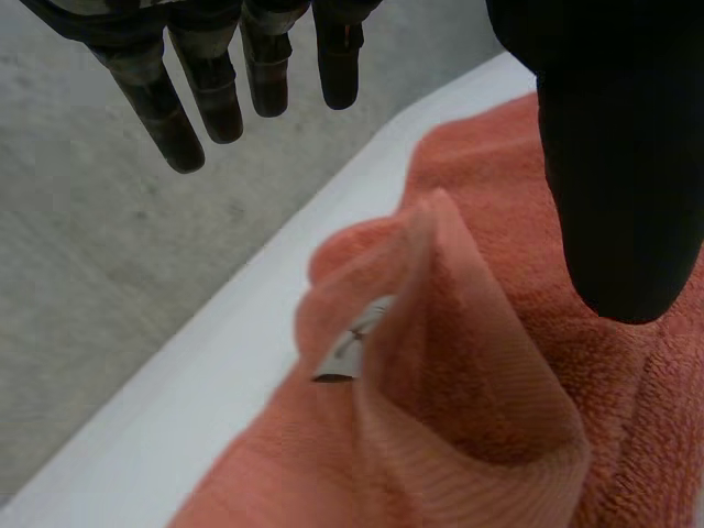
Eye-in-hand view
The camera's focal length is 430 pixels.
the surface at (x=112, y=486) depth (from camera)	335 mm
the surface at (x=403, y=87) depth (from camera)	936 mm
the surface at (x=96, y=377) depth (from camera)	539 mm
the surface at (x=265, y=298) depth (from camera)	466 mm
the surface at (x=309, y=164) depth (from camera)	767 mm
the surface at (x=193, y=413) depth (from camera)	348 mm
